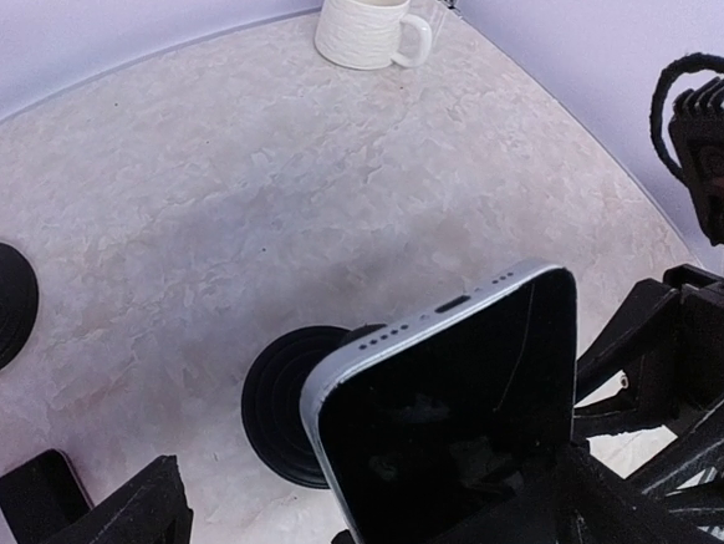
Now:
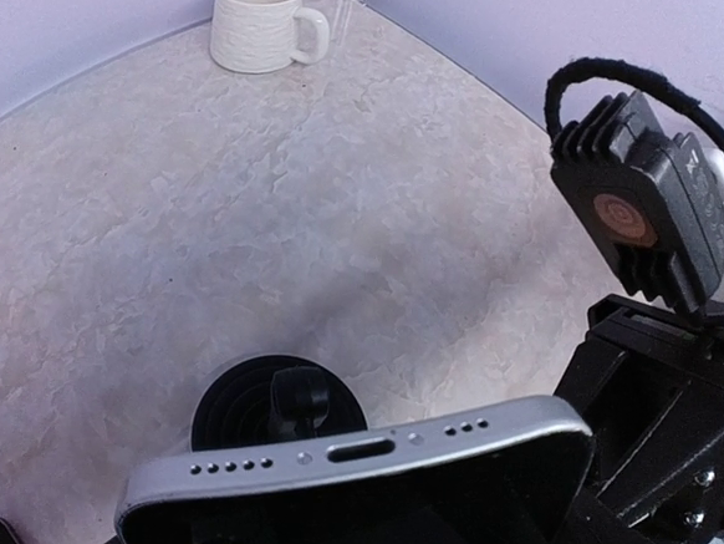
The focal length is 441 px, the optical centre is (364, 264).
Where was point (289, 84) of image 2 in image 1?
[387, 84]
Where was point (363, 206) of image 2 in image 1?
[449, 208]
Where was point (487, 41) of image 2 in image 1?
[572, 69]
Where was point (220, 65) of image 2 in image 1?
[324, 56]
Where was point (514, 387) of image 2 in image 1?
hidden
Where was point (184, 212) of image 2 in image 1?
[282, 189]
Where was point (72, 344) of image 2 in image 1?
[160, 295]
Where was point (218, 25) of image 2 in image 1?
[326, 18]
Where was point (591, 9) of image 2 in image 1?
[674, 52]
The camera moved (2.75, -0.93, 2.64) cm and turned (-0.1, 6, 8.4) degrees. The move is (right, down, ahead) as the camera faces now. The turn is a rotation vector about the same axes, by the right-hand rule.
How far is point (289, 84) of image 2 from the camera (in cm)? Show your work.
Same point in image 1: (387, 84)
Lens distortion: too large to triangulate
Depth ≈ 43.4 cm
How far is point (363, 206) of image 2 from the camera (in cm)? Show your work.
Same point in image 1: (449, 208)
Lens distortion: small
Without the rotation = (449, 208) rotated by (0.1, -6, -8.4) degrees = (393, 200)
Shift in x = 393 − 363 = 30 px
Pixels from centre = 393 − 364 = 29 px
Depth = (focal length × move right − pixels from centre × move ahead) / shift = (441 × 2.75 − 29 × 2.64) / 30 = (1212.75 − 76.56) / 30 = 1136.19 / 30 = 37.9 cm
